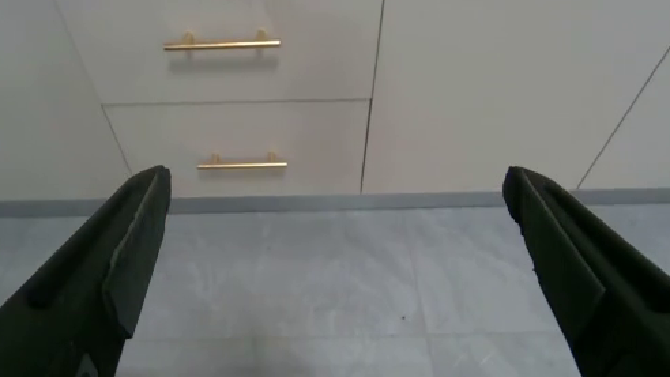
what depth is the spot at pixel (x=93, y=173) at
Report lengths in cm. around 82.8 cm
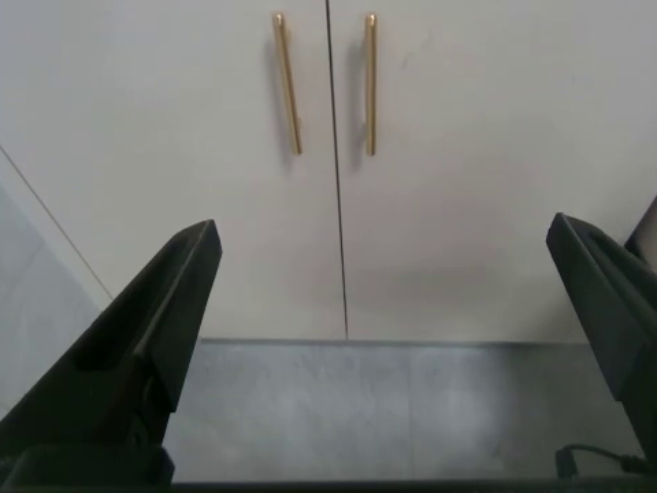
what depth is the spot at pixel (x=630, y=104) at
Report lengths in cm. around 45.8 cm
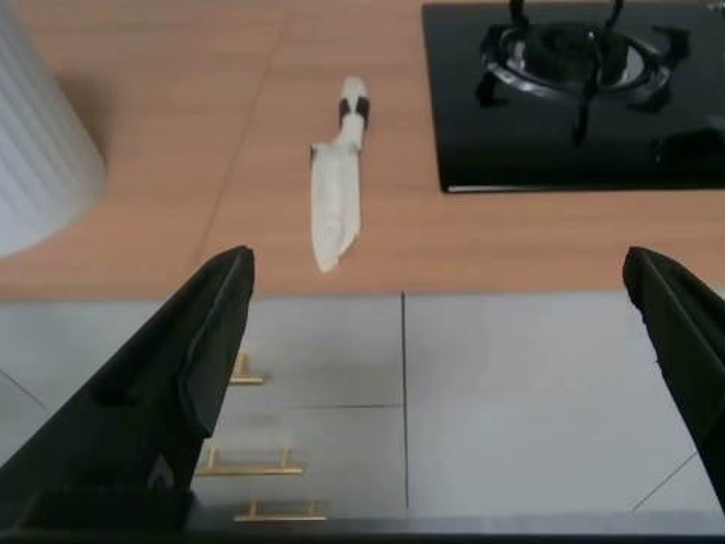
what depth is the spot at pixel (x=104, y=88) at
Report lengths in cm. around 57.5 cm
